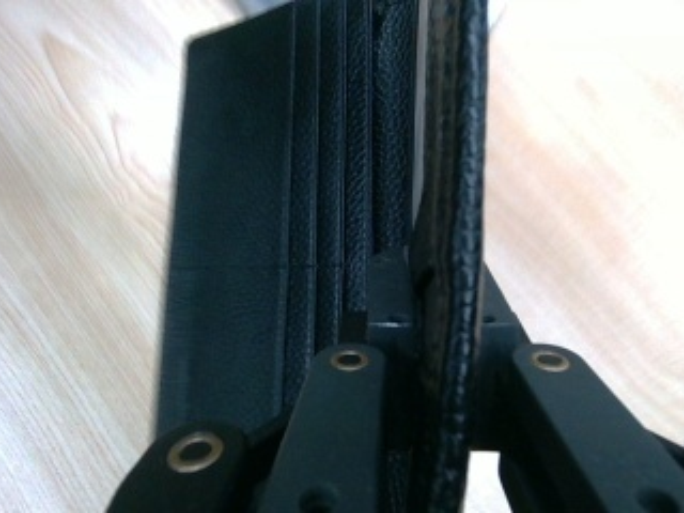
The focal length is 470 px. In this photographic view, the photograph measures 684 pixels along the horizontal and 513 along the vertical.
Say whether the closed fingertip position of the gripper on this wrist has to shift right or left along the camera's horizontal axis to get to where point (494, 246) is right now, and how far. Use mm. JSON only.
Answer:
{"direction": "right", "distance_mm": 56}

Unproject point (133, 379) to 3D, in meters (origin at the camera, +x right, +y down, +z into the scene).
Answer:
(-0.081, 0.048, 0.188)

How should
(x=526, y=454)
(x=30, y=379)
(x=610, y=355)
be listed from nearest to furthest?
(x=526, y=454) → (x=30, y=379) → (x=610, y=355)

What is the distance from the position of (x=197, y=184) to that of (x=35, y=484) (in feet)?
0.398

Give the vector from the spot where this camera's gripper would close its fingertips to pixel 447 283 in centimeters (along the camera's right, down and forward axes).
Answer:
(-0.2, -0.4, -3.9)

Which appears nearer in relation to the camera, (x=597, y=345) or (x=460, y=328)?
(x=460, y=328)

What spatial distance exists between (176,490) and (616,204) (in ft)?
0.831

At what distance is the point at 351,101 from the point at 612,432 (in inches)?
4.56

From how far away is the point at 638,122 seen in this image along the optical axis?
256mm

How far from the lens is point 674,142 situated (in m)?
0.254

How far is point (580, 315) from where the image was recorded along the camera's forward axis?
0.214 metres

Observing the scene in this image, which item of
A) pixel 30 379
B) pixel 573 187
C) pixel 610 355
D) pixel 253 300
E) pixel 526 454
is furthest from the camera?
pixel 573 187

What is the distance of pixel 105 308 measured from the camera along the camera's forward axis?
19.7cm

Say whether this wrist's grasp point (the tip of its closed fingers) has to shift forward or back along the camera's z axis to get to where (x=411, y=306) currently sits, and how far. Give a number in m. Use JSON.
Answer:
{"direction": "back", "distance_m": 0.025}

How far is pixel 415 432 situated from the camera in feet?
0.257

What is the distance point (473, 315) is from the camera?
0.230 feet

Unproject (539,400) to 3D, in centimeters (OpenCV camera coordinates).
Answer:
(2.7, 2.0, 6.2)

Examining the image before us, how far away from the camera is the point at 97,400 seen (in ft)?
0.606

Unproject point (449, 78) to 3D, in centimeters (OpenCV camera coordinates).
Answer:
(1.7, -2.8, 7.3)

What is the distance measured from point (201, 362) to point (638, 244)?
0.218 metres

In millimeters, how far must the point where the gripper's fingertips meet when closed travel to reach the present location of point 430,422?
42

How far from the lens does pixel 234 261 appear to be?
16.6 cm

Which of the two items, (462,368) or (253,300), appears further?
(253,300)

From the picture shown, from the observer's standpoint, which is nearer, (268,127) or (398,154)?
(398,154)

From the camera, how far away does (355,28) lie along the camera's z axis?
0.145 m

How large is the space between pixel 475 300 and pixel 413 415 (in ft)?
0.080

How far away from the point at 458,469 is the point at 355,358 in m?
0.023
